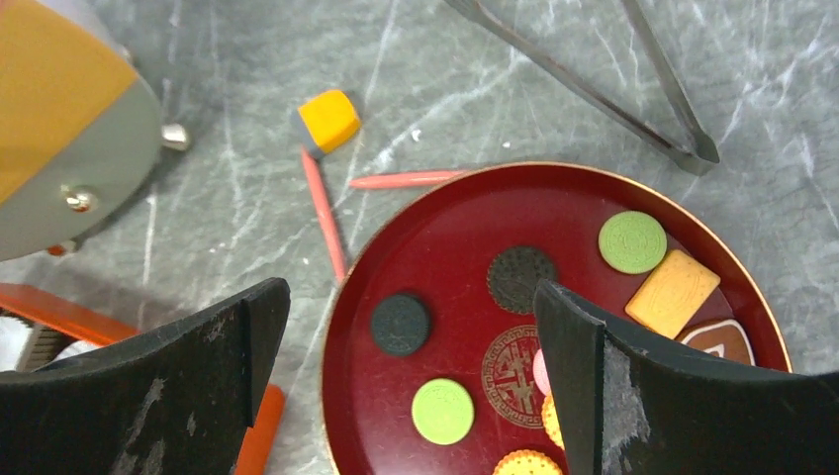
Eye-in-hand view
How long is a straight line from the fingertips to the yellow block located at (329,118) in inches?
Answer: ~10.0 inches
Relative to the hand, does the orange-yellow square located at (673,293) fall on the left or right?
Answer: right
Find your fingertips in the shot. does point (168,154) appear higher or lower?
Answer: higher
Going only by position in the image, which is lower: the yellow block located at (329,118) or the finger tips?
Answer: the finger tips
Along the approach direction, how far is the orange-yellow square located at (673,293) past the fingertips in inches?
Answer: ~2.9 inches
